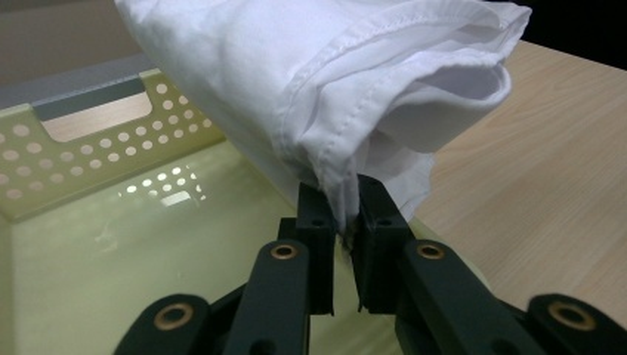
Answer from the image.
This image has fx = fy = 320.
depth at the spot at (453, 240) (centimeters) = 24.4
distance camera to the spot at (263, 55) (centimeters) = 9.8
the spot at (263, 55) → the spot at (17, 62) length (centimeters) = 160.9
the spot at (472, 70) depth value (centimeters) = 9.2
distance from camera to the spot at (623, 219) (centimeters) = 25.5
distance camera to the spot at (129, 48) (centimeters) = 139.2
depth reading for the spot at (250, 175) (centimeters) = 29.8
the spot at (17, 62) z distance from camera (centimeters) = 120.2
